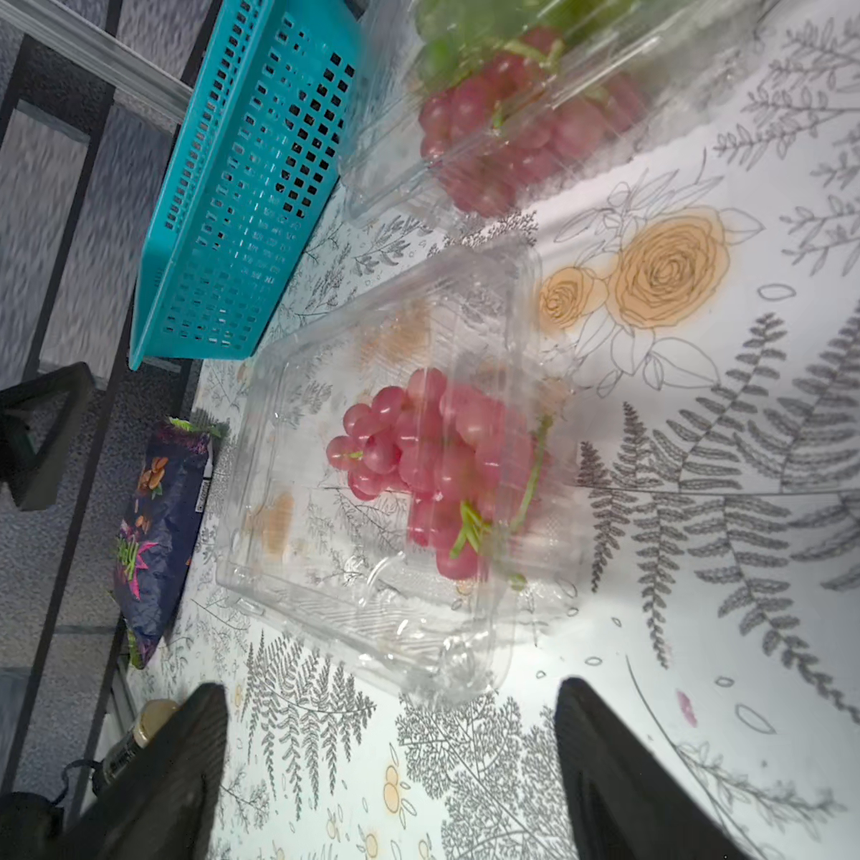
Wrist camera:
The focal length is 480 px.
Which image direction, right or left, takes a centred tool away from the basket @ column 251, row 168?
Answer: right
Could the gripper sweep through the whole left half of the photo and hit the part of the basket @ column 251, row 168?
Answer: yes
